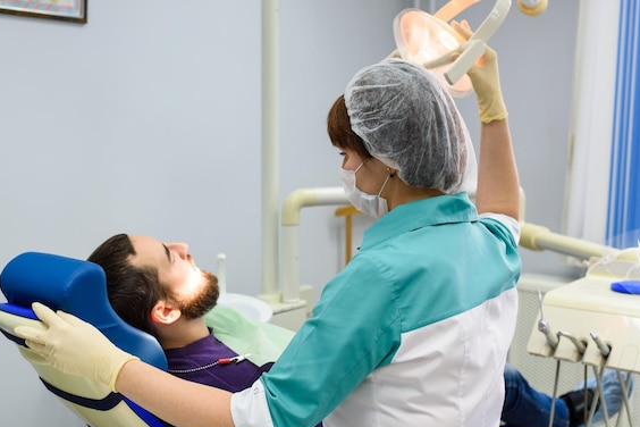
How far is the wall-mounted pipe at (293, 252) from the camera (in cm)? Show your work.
Endpoints: (338, 186), (282, 302)
Actual span ≈ 42.0 cm
Span in the image = √((338 - 282)² + (302 - 186)²) = 129 px
Focal length ≈ 770 px
Depth = focal length · actual span / span in the image = 770 · 42.0 / 129 = 250.7 cm
